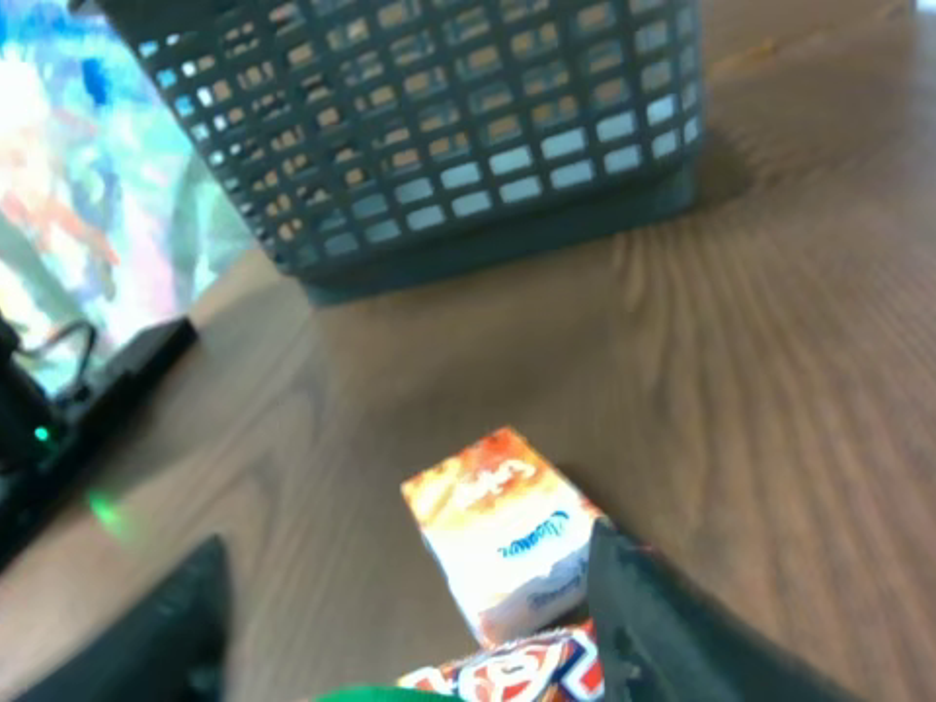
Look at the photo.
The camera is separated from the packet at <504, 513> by 9 inches.
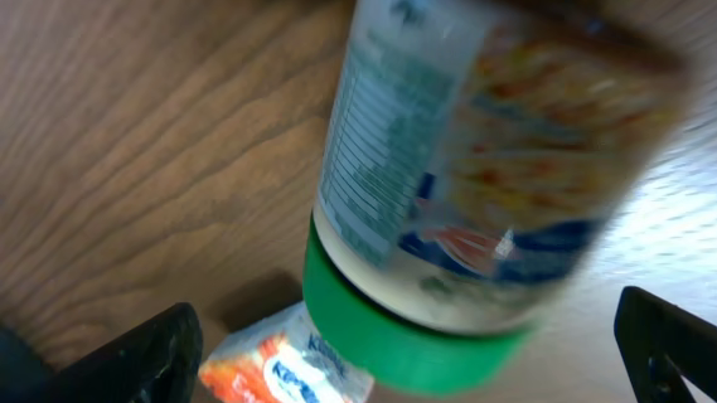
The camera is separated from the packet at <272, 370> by 7 inches.
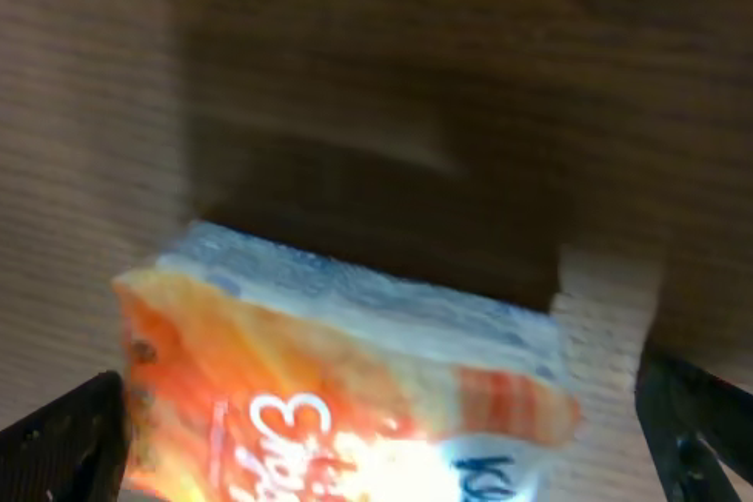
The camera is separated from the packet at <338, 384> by 3 inches.
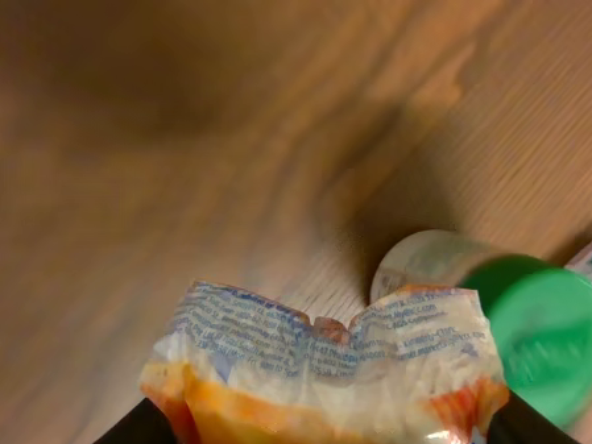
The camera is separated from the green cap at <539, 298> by 6 inches.
